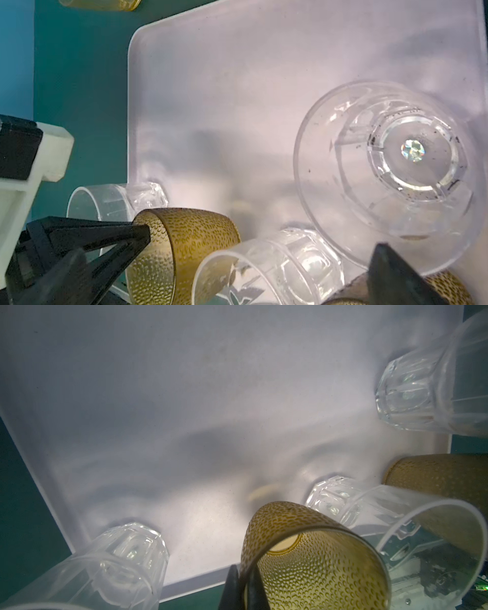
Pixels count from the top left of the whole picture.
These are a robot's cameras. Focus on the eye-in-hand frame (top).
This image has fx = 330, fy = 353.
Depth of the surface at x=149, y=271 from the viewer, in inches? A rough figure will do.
11
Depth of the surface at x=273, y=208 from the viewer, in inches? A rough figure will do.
12
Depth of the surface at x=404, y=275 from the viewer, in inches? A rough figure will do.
4
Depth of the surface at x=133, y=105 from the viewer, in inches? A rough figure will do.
17
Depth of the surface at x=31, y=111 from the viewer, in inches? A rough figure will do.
28
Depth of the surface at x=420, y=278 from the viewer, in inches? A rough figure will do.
4
